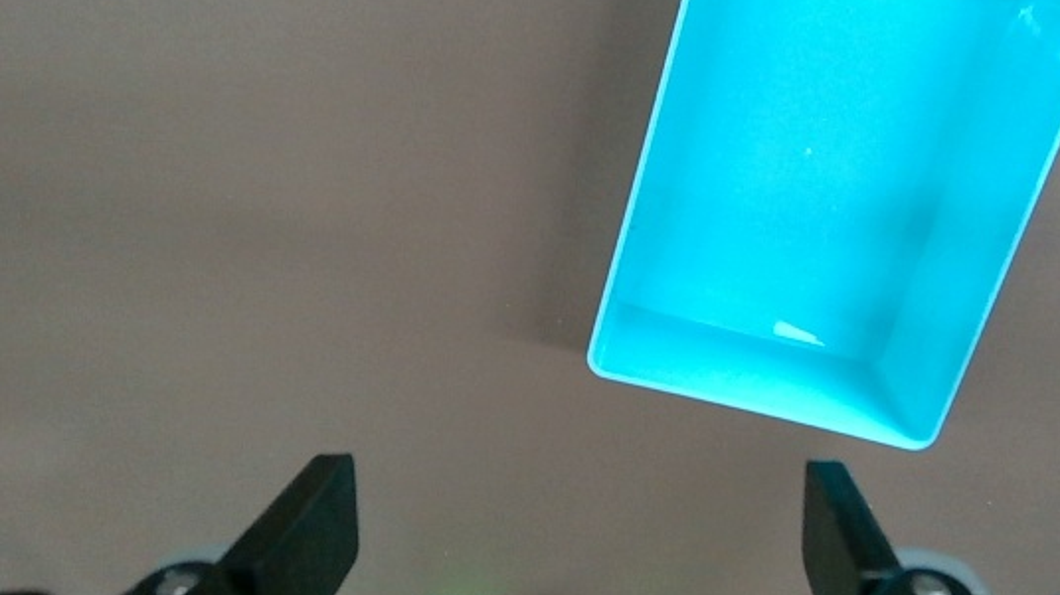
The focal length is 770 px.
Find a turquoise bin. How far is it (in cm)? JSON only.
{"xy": [877, 68], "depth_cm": 53.9}
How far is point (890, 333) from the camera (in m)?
0.58
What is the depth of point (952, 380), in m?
0.47
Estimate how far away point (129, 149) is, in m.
0.56
